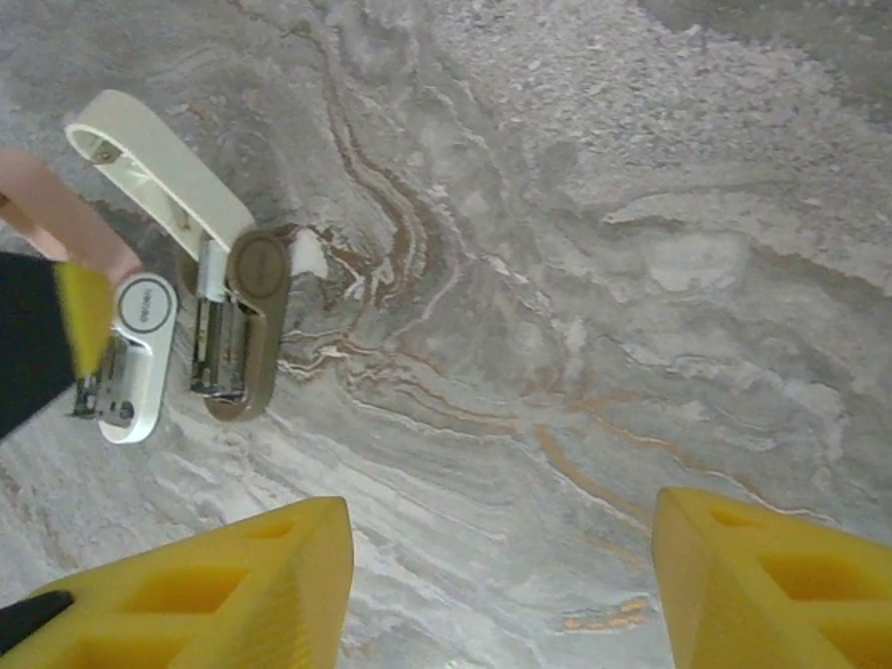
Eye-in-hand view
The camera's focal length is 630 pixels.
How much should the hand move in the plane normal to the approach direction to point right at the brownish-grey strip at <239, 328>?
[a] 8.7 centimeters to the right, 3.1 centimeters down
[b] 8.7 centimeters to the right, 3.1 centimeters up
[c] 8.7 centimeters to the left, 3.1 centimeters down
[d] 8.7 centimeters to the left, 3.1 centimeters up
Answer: c
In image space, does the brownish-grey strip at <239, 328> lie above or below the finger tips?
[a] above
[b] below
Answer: a
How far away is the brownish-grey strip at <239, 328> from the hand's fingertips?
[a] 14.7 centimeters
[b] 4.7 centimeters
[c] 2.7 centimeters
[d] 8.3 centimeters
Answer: a
